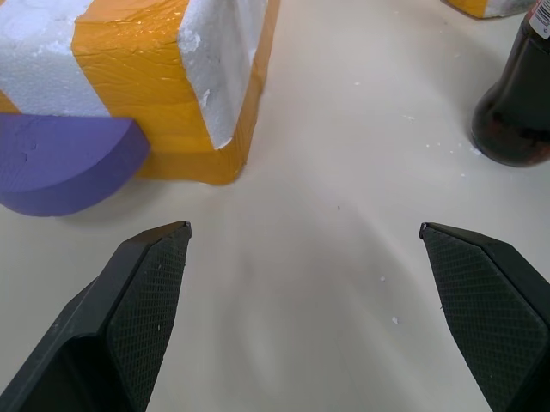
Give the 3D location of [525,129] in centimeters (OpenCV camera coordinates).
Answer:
(14.1, -4.4, 18.8)

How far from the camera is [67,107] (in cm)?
17.2

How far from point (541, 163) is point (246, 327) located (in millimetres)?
202

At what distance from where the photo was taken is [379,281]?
17.1cm

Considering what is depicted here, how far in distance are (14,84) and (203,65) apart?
95mm

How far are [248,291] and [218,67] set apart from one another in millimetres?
114

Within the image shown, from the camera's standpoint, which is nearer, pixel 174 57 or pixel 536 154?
pixel 174 57

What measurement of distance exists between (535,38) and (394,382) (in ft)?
0.573

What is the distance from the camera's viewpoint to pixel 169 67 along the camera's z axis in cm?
14.4

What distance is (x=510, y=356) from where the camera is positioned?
6.5 cm

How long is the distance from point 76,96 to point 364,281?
0.170 meters

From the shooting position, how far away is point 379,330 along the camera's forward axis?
0.523 feet

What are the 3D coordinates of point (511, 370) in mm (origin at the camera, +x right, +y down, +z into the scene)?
(46, 32, 65)

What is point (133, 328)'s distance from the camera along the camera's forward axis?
64 millimetres

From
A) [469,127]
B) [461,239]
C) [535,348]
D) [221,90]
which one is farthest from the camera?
[469,127]

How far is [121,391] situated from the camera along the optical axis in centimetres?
6.1

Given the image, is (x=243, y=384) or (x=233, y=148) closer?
(x=243, y=384)

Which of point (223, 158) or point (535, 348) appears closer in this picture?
point (535, 348)

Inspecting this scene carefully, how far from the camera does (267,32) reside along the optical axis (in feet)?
0.890

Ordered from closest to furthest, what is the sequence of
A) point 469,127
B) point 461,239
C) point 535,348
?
point 535,348
point 461,239
point 469,127

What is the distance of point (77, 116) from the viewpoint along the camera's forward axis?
0.177 meters

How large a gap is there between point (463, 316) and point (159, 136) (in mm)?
163

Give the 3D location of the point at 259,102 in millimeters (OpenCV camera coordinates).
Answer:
(-11, -78, 252)
